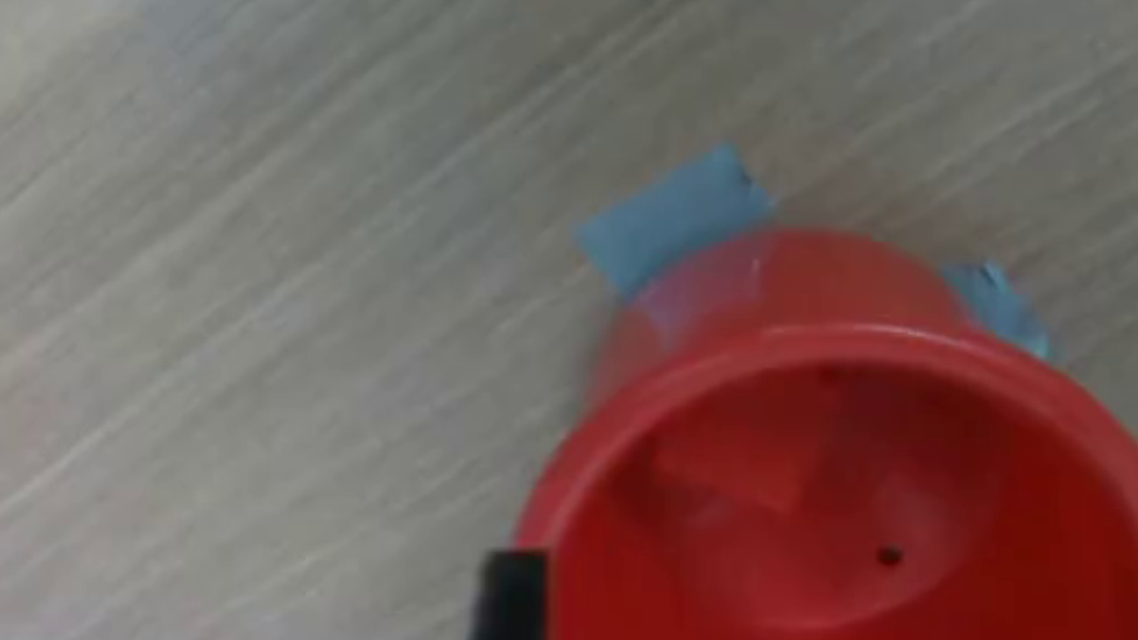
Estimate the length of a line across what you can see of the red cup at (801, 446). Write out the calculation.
Real span: about 7.7 cm
Edges: (563, 446), (1136, 446)
Apparent span = 1136 - 563 = 573 px
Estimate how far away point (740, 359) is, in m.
0.181
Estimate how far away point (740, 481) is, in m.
0.247
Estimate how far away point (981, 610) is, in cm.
23.8
